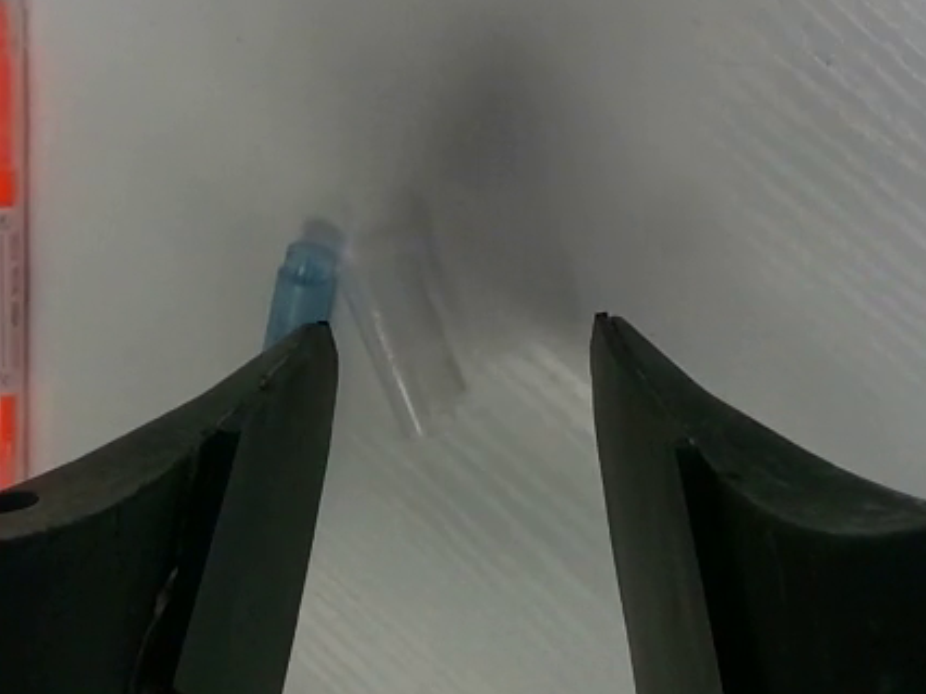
[request] The gripper needs to line up with the blue pen; what side-to-side move does that take?
1. 3.3 centimeters left 2. 3.3 centimeters right
[reply] 1.
[request] how far forward along the gripper's pointing direction is the blue pen relative to the finger tips
1. 0.5 centimeters 2. 1.0 centimeters 3. 2.0 centimeters
[reply] 3.
